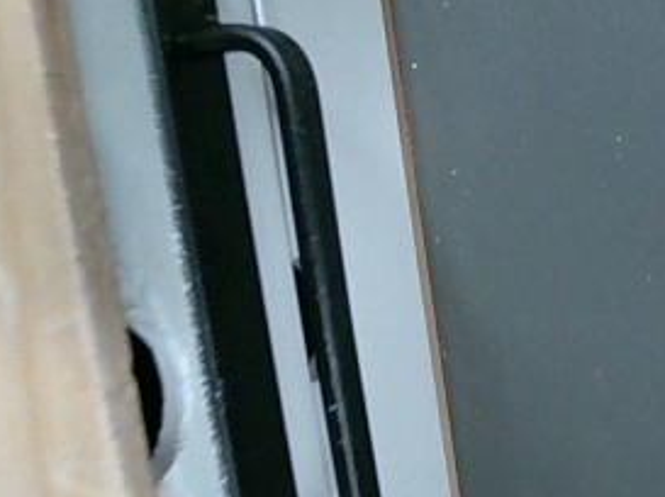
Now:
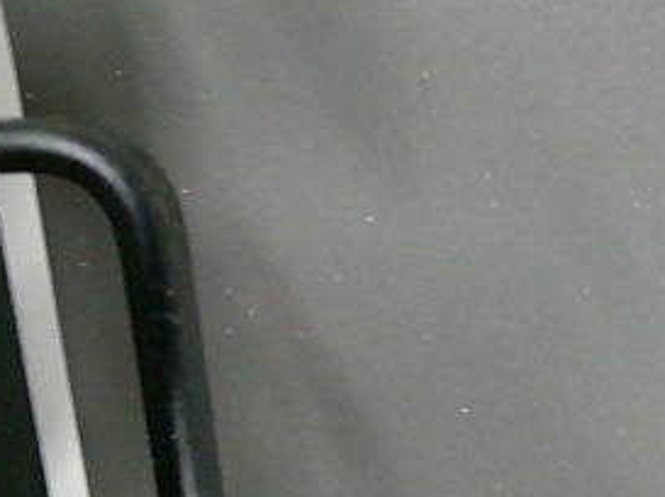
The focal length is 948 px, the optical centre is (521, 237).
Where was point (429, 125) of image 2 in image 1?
out of view
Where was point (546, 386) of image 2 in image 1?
out of view
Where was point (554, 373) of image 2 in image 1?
out of view
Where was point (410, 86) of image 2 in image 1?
out of view
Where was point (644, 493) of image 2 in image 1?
out of view
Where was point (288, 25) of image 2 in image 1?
out of view
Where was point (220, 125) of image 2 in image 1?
out of view
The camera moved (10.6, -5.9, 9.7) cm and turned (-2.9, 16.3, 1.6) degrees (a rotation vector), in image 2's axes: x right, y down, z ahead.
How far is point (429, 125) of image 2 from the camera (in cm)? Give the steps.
In image 1: out of view, so can't triangulate
Depth by eye ≈ 27.7 cm
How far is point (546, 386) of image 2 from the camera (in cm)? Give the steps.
In image 1: out of view, so can't triangulate
Depth by eye ≈ 29.5 cm
